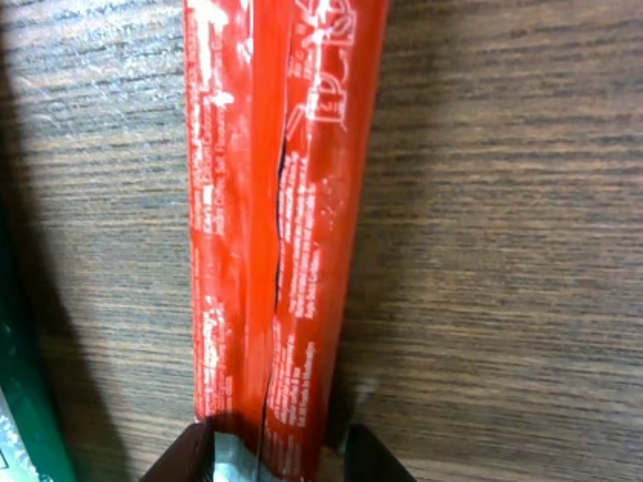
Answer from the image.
finger alignment to the packet located at column 281, row 43	0.1 centimeters to the right, then 7.0 centimeters up.
